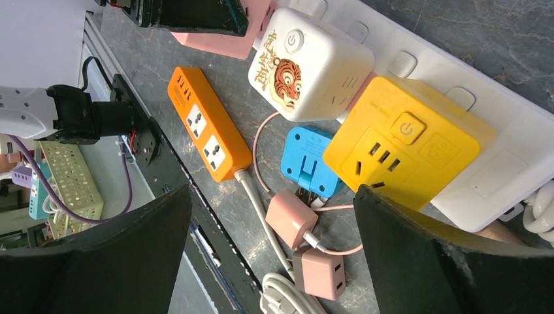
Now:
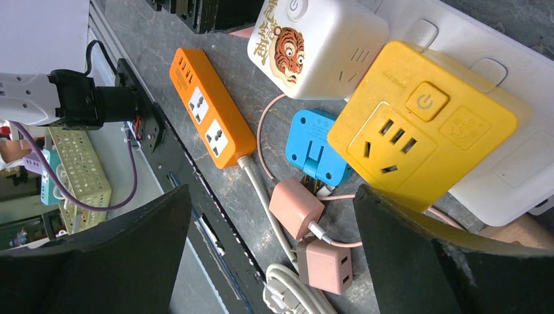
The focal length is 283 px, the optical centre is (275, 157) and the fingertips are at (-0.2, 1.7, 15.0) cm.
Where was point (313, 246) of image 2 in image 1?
[308, 255]
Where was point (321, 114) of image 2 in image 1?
[314, 131]
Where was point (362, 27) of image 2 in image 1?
[352, 59]
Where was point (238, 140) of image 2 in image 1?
[235, 155]
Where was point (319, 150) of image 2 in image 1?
[312, 164]
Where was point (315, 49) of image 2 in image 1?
[311, 79]
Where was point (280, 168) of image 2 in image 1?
[275, 181]
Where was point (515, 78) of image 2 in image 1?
[481, 104]
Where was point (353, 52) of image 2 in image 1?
[344, 80]
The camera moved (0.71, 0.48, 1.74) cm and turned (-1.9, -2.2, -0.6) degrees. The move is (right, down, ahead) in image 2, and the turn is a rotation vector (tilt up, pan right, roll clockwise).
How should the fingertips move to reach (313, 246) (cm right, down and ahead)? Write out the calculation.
In image 1: (308, 255)
Lens distortion: small
Corrected for the turn = (308, 255) rotated by (1.9, 2.2, 0.6) degrees = (318, 245)
Shift in x = 318 - 313 = 5 px, too small to triangulate
Depth ≈ 25.4 cm
Right of the camera = (x - centre x) × depth / focal length = (313 - 275) × 25.4 / 283 = 3.4 cm
Down from the camera = (y - centre y) × depth / focal length = (246 - 157) × 25.4 / 283 = 8.0 cm
From the fingertips = (right, down, depth) - fingertips = (3.4, 8.0, 25.4) - (-0.2, 1.7, 15.0) = (3.6, 6.3, 10.4) cm
Would closing now pinch that exact spot? no
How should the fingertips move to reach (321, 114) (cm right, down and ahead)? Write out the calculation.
In image 1: (314, 131)
Lens distortion: small
Corrected for the turn = (314, 131) rotated by (1.9, 2.2, 0.6) degrees = (326, 122)
Shift in y = 122 - 114 = 8 px, too small to triangulate
Depth ≈ 24.0 cm
Right of the camera = (x - centre x) × depth / focal length = (321 - 275) × 24.0 / 283 = 3.9 cm
Down from the camera = (y - centre y) × depth / focal length = (114 - 157) × 24.0 / 283 = -3.6 cm
From the fingertips = (right, down, depth) - fingertips = (3.9, -3.6, 24.0) - (-0.2, 1.7, 15.0) = (4.1, -5.3, 9.0) cm
Would closing now pinch that exact spot? no
